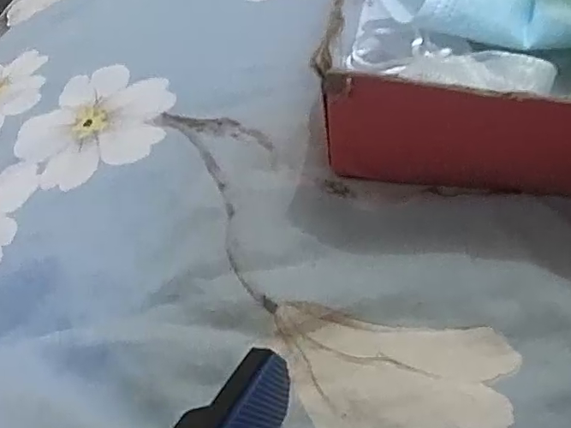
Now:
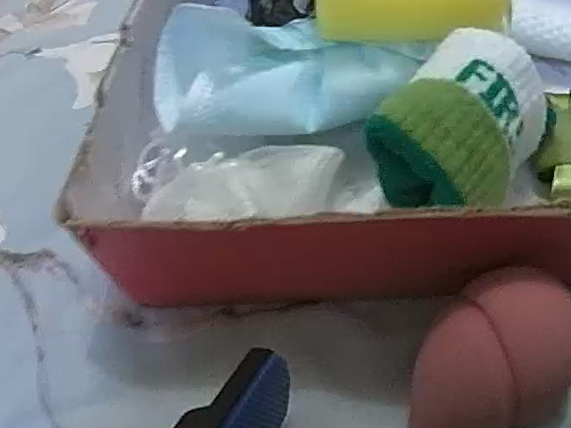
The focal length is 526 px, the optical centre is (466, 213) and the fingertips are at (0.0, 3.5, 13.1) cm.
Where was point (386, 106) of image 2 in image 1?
out of view
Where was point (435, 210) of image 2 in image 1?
out of view
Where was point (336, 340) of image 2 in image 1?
[540, 223]
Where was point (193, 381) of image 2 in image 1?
[404, 248]
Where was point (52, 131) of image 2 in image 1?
[225, 17]
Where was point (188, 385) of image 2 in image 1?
[399, 251]
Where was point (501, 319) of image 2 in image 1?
out of view
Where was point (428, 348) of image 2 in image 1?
out of view
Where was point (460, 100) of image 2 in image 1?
out of view
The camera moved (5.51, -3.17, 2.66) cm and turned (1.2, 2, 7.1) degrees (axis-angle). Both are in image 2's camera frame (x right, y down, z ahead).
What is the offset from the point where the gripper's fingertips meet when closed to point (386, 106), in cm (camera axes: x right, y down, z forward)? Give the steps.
Same point in image 1: out of view, so can't triangulate
Depth ≈ 13.8 cm
Right of the camera = (x - centre x) × depth / focal length = (386 - 466) × 13.8 / 526 = -2.1 cm
Down from the camera = (y - centre y) × depth / focal length = (106 - 213) × 13.8 / 526 = -2.8 cm
Offset = (right, down, depth) - fingertips = (-2.1, -2.8, 13.8) - (0.0, 3.5, 13.1) = (-2.1, -6.3, 0.7) cm
Between the fingers? no
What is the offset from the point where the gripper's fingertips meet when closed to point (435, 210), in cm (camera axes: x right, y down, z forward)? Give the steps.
Same point in image 1: out of view, so can't triangulate
Depth ≈ 11.5 cm
Right of the camera = (x - centre x) × depth / focal length = (435 - 466) × 11.5 / 526 = -0.7 cm
Down from the camera = (y - centre y) × depth / focal length = (210 - 213) × 11.5 / 526 = -0.1 cm
Offset = (right, down, depth) - fingertips = (-0.7, -0.1, 11.5) - (0.0, 3.5, 13.1) = (-0.7, -3.6, -1.6) cm
Between the fingers? no
